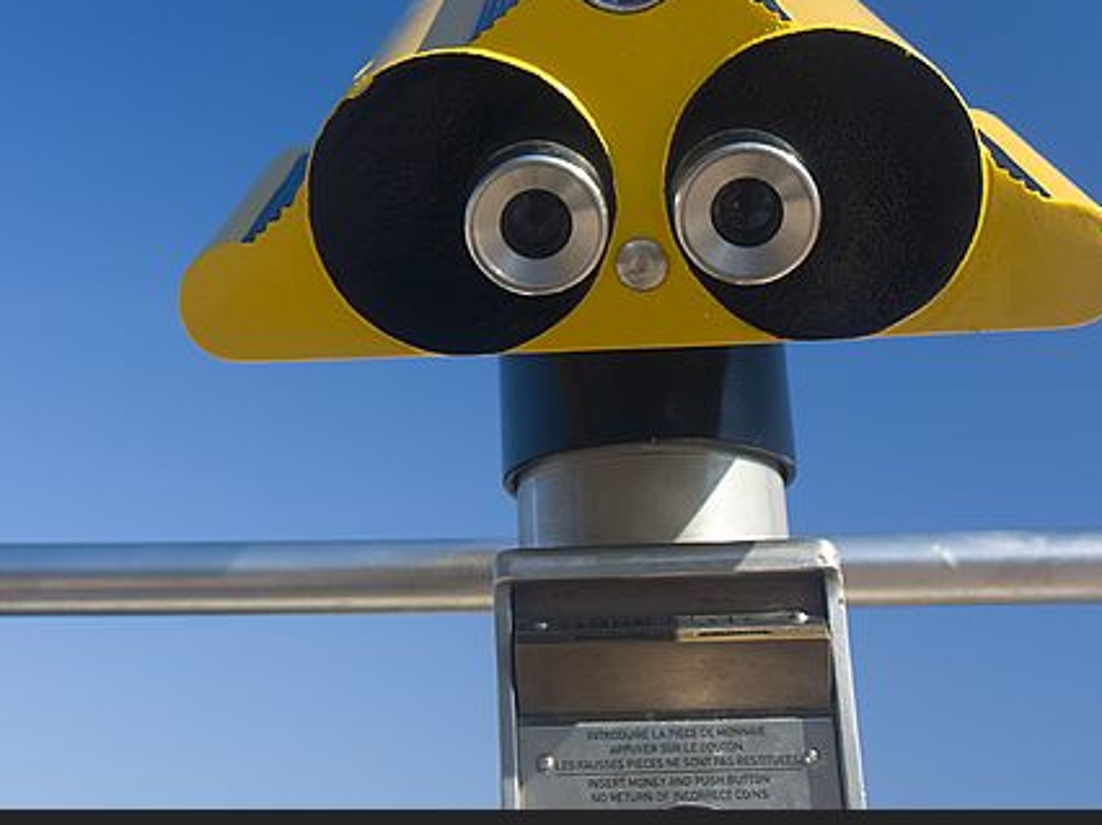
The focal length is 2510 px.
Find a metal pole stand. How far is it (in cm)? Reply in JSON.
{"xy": [666, 590], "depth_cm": 79.3}
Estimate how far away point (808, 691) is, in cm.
77.9
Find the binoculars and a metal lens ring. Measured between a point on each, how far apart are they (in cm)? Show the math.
Binoculars: at (648, 164), depth ≈ 77.6 cm
Metal lens ring: at (746, 208), depth ≈ 77.0 cm
Gap across the image ≈ 3.3 cm
Depth gap = 77.6 − 77.0 = 0.6 cm
Straight-line distance = √(gap across the image² + depth gap²) = √(3.3² + 0.6²) = 3.4 cm
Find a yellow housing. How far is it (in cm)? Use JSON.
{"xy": [640, 148], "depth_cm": 77.4}
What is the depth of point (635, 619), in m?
0.790
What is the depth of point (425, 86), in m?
0.771
